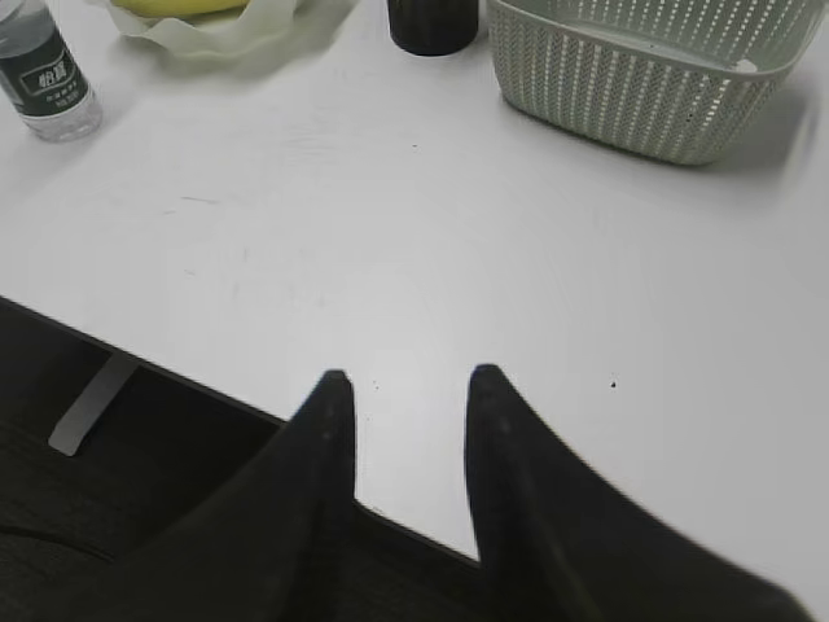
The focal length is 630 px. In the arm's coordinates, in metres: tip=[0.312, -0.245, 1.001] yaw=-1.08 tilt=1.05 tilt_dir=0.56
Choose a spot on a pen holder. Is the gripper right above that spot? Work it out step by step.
Pen holder: pixel (431, 23)
Going straight down, the gripper lands at: (460, 609)
Gap right in the image ≈ 0.004 m
Gap up in the image ≈ 0.411 m
Image right, in the arm's axes = (cos(yaw), sin(yaw)) = (cos(-1.08), sin(-1.08)) = (0.471, -0.882)
Image up, in the arm's axes = (-sin(yaw), cos(yaw)) = (0.882, 0.471)
Move = gap right × image right + gap up × image up = 0.004 × (0.471, -0.882) + 0.411 × (0.882, 0.471) = (0.364, 0.190) m
Goal = tip + move = (0.312, -0.245) + (0.364, 0.190) = (0.676, -0.055) m
Distance to move = √(0.364² + 0.190²) = 0.411 m
Lined up (within 0.02 m)? 0.411 ≥ 0.02, so no
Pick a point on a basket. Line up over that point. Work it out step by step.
Basket: pixel (649, 65)
Going straight down, the gripper lands at: (460, 609)
Gap right in the image ≈ 0.132 m
Gap up in the image ≈ 0.273 m
Image right, in the arm's axes = (cos(yaw), sin(yaw)) = (cos(-1.08), sin(-1.08)) = (0.471, -0.882)
Image up, in the arm's axes = (-sin(yaw), cos(yaw)) = (0.882, 0.471)
Move = gap right × image right + gap up × image up = 0.132 × (0.471, -0.882) + 0.273 × (0.882, 0.471) = (0.303, 0.012) m
Goal = tip + move = (0.312, -0.245) + (0.303, 0.012) = (0.615, -0.233) m
Distance to move = √(0.303² + 0.012²) = 0.303 m
Lined up already (within 0.02 m)? 0.303 ≥ 0.02, so no
